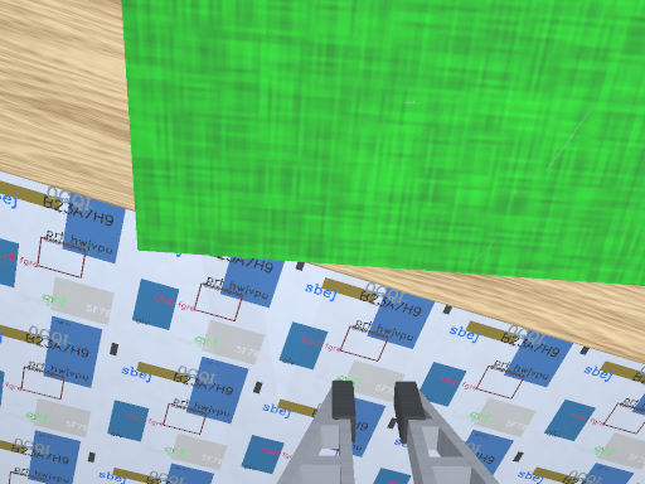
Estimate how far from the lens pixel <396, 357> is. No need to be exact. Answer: about 137 cm
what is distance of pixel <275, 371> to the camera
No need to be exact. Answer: about 138 cm
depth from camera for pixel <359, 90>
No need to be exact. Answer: about 28 cm
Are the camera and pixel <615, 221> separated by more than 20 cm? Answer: yep
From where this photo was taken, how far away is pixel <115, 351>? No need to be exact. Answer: about 136 cm
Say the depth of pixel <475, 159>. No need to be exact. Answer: about 30 cm
